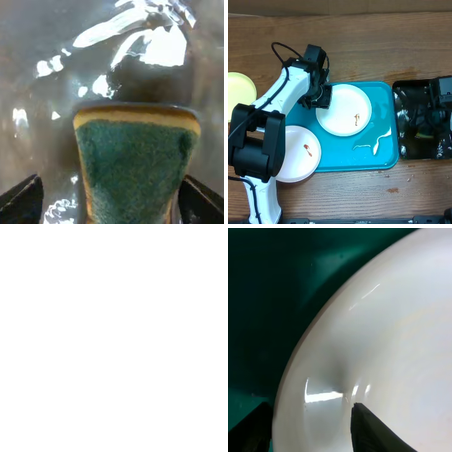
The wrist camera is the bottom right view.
Please say if the plate seen at (411, 353) is on the left or right of the tool.
=> Right.
Along the viewing direction, how far away is the plate seen at (411, 353)?
=> About 100 millimetres.
